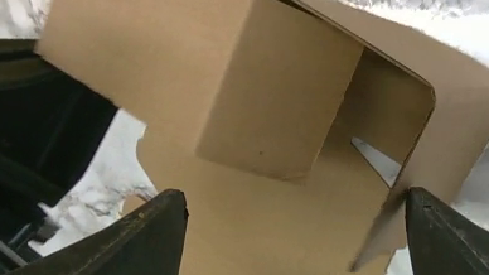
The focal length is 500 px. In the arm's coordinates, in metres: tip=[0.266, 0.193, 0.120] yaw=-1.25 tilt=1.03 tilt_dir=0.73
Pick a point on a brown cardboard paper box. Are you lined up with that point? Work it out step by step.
Brown cardboard paper box: pixel (252, 75)
Where the gripper would land if it went straight down: (416, 180)
Error right in the image ~ -0.018 m
Error up in the image ~ 0.039 m
Image right, in the arm's axes = (cos(yaw), sin(yaw)) = (cos(-1.25), sin(-1.25)) = (0.315, -0.949)
Image up, in the arm's axes = (-sin(yaw), cos(yaw)) = (0.949, 0.315)
Move = error right * image right + error up * image up = -0.018 * (0.315, -0.949) + 0.039 * (0.949, 0.315) = (0.031, 0.029) m
Goal = tip + move = (0.266, 0.193) + (0.031, 0.029) = (0.297, 0.222) m
Length of the move = sqrt(0.031**2 + 0.029**2) = 0.042 m
Lined up (within 0.02 m)? 0.042 >= 0.02, so no
